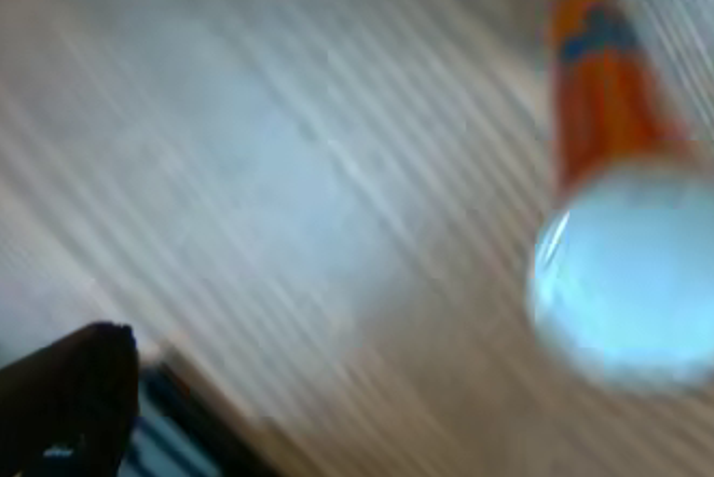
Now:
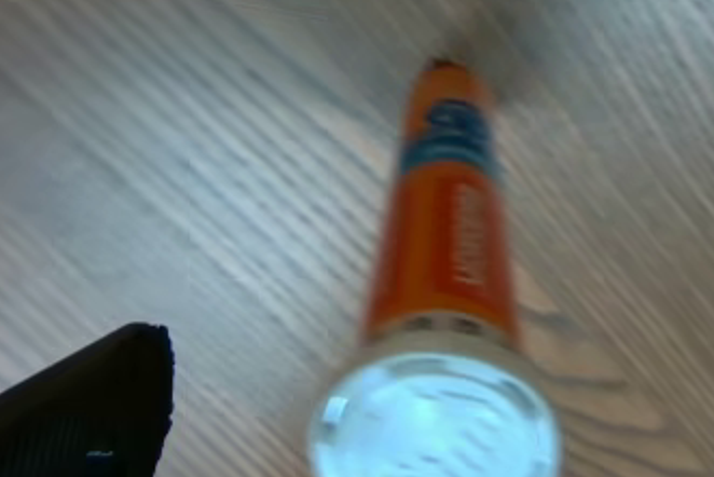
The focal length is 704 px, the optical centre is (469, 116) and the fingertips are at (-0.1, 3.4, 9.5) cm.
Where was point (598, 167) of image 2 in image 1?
out of view
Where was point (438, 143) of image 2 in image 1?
[602, 36]
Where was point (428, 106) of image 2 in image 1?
[581, 11]
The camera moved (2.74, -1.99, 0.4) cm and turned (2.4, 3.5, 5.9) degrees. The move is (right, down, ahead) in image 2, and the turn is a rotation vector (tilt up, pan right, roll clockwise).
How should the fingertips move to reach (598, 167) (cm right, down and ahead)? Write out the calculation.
In image 1: out of view, so can't triangulate
Depth by eye ≈ 22.8 cm
Right of the camera = (x − centre x) × depth ÷ focal length = (598 − 469) × 22.8 ÷ 704 = 4.2 cm
Down from the camera = (y − centre y) × depth ÷ focal length = (167 − 116) × 22.8 ÷ 704 = 1.7 cm
Offset = (right, down, depth) − fingertips = (4.2, 1.7, 22.8) − (-0.1, 3.4, 9.5) = (4.3, -1.7, 13.3) cm
Is that point where the fingertips would close? no
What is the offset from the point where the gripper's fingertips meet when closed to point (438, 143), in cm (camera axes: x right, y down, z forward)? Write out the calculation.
In image 1: (602, 36)
Lens distortion: small
Corrected for the turn = (602, 36) rotated by (-2.4, -3.5, -5.9) degrees = (550, 55)
Shift in x = 550 − 438 = 112 px
Pixels from centre = 550 − 469 = 81 px
Depth = (focal length × move right − pixels from centre × move ahead) ÷ shift = (704 × 2.74 − 81 × 0.4) ÷ 112 = (1928.96 − 32.4) ÷ 112 = 1896.56 ÷ 112 = 16.9 cm
Right of the camera = (x − centre x) × depth ÷ focal length = (438 − 469) × 16.9 ÷ 704 = -0.7 cm
Down from the camera = (y − centre y) × depth ÷ focal length = (143 − 116) × 16.9 ÷ 704 = 0.6 cm
Offset = (right, down, depth) − fingertips = (-0.7, 0.6, 16.9) − (-0.1, 3.4, 9.5) = (-0.6, -2.8, 7.4) cm
Is that point where the fingertips would close? no
